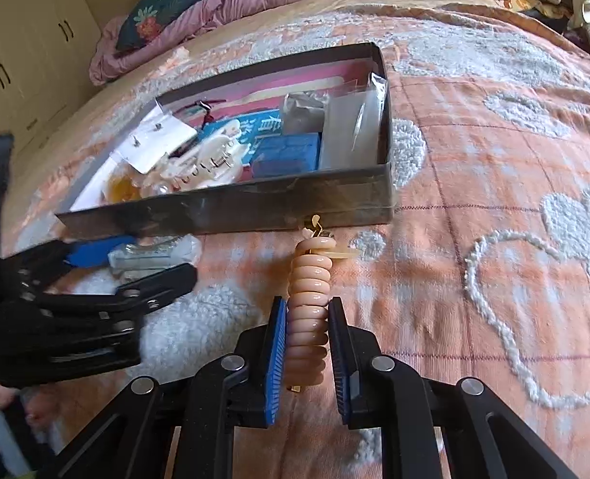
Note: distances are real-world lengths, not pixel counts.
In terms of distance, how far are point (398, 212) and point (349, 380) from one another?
106mm

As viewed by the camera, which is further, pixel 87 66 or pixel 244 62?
pixel 87 66

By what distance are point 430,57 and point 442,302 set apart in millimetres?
306

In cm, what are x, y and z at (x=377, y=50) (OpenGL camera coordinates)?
(7.8, 18.1, -23.3)

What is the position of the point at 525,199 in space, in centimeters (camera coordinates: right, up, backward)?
(12.9, 2.2, -12.7)

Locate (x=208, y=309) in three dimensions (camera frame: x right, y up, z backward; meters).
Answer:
(-0.049, -0.039, -0.159)

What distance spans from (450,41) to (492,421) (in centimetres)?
45.9

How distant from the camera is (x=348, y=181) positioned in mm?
134

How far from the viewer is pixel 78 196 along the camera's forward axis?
24.8 cm

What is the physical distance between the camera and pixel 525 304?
99mm

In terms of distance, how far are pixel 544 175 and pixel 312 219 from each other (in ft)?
0.492

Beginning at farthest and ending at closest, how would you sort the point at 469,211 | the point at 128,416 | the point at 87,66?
1. the point at 87,66
2. the point at 469,211
3. the point at 128,416

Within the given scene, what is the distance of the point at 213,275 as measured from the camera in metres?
0.173

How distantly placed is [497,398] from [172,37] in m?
1.687

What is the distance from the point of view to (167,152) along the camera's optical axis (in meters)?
0.215

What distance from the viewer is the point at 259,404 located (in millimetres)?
65

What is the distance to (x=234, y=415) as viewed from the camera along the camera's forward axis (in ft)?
0.209

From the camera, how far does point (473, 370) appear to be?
0.094 meters

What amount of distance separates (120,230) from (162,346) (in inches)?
4.34

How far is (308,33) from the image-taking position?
0.485 m

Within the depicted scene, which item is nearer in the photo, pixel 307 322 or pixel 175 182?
pixel 307 322

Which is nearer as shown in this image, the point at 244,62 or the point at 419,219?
the point at 419,219

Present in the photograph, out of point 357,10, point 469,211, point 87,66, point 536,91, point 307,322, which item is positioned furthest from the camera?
point 87,66
